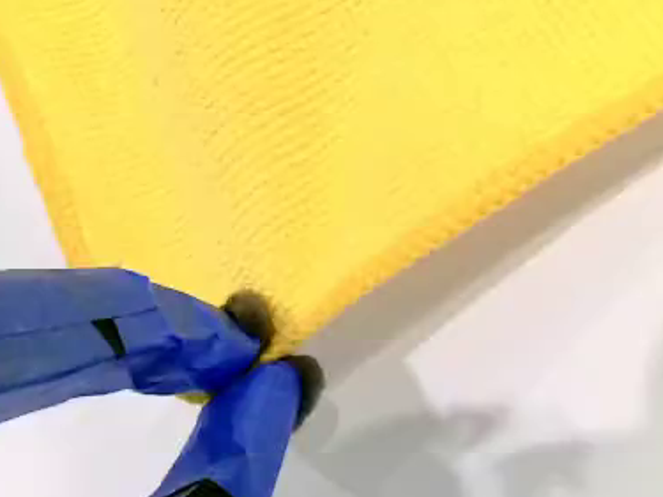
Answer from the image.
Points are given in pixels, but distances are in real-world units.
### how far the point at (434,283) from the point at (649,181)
0.046 metres

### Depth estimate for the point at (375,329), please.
0.172 metres

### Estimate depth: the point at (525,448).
0.161 metres

